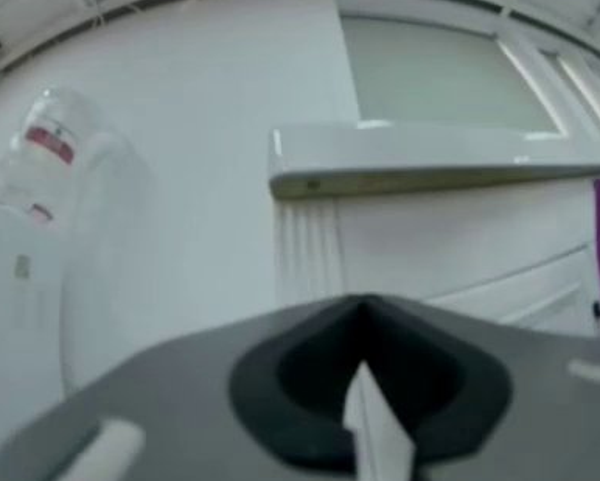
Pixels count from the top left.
The camera's distance to the surface at column 380, row 147 comes out to 6.1 inches.
Looking through the camera, the surface at column 227, row 302 is about 26.4 inches away.
The front-to-back separation from the surface at column 265, row 291 back to the surface at column 380, row 108 is 12.0 inches.
As the crow flies, the surface at column 465, row 3 to the surface at column 380, row 108 is 66.0 inches.
Measured from the camera, the surface at column 465, row 3 is 39.8 inches away.
The depth of the surface at column 394, row 14 is 46.2 inches.
The camera sees the surface at column 375, row 129 at a depth of 6.3 inches.
